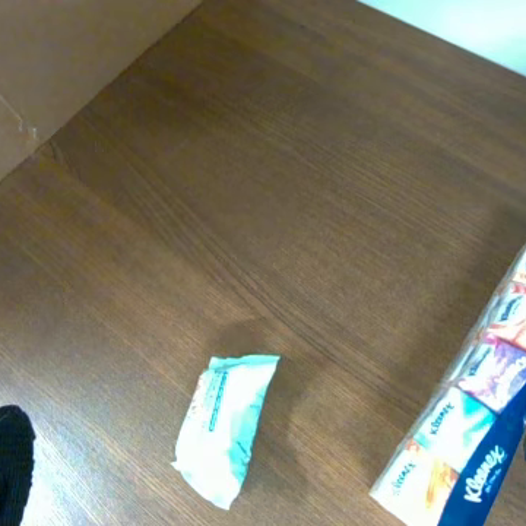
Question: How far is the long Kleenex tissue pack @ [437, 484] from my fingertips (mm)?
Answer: 301 mm

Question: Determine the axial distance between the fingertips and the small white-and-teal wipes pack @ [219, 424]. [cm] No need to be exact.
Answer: 22 cm

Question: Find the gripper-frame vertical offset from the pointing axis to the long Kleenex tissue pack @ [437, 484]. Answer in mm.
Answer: Down by 226 mm

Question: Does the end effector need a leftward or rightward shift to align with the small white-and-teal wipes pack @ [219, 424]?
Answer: Left

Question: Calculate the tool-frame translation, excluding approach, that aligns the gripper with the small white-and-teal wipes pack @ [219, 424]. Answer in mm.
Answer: Left by 64 mm, then down by 216 mm

